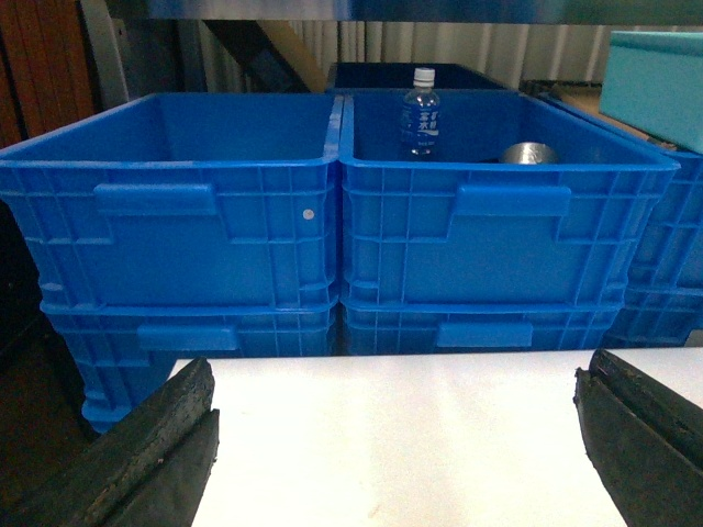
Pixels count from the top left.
The camera's distance to the point at (361, 483) comes out to 0.355 metres.
Measured point to point, the point at (361, 483) and the point at (597, 389) are 0.302 metres apart.
Measured from the camera, the point at (392, 304) is 0.472 metres away.
